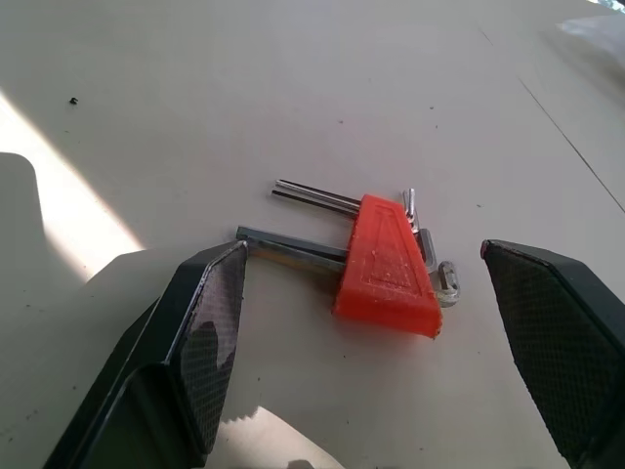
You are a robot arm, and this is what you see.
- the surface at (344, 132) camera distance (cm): 16.1
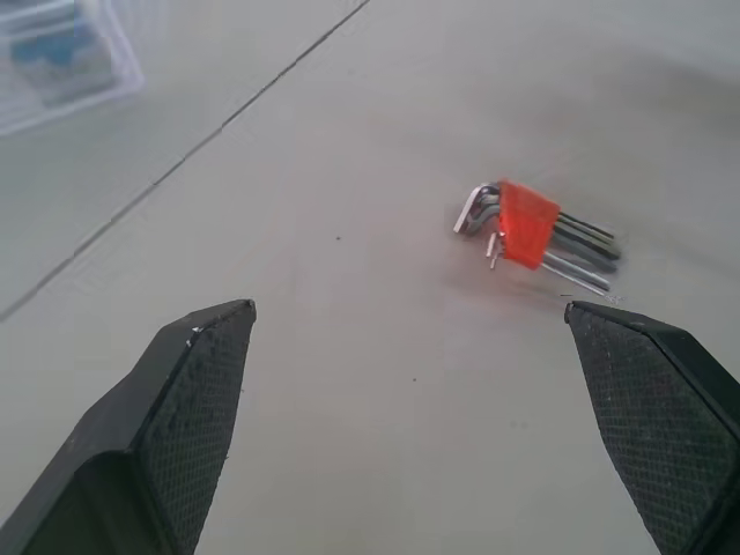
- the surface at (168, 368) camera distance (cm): 6.6
